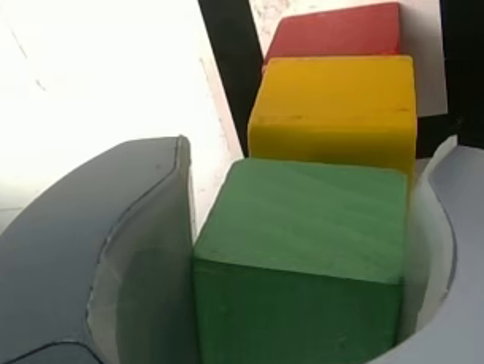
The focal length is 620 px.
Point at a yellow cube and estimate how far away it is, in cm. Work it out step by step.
Pixel: (372, 127)
Opposite edges: (258, 96), (416, 118)
Apparent size = √((416 − 258)² + (118 − 96)²) = 160 px
Actual size ≈ 3.9 cm
Distance = focal length × actual size ÷ apparent size = 620 × 3.9 ÷ 160 = 15.1 cm
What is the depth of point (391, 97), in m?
0.148
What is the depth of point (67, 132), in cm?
27.2
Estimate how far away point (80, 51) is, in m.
0.246
